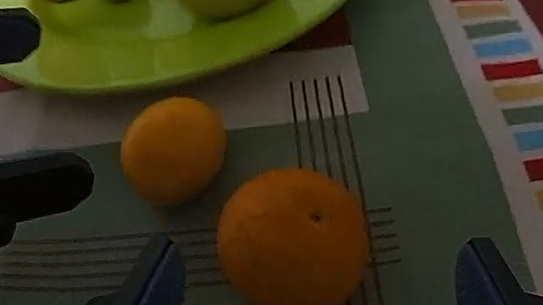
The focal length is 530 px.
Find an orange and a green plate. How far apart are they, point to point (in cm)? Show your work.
Orange: at (291, 231), depth ~ 12.8 cm
Green plate: at (96, 46), depth ~ 21.5 cm
Difference in the image plane ~ 10.7 cm
Depth difference = 21.5 - 12.8 = 8.7 cm
Straight-line distance = sqrt(difference in the image plane**2 + depth difference**2) = sqrt(10.7**2 + 8.7**2) = 13.8 cm
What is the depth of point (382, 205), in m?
0.168
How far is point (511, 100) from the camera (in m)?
0.195
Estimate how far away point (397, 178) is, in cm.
17.5
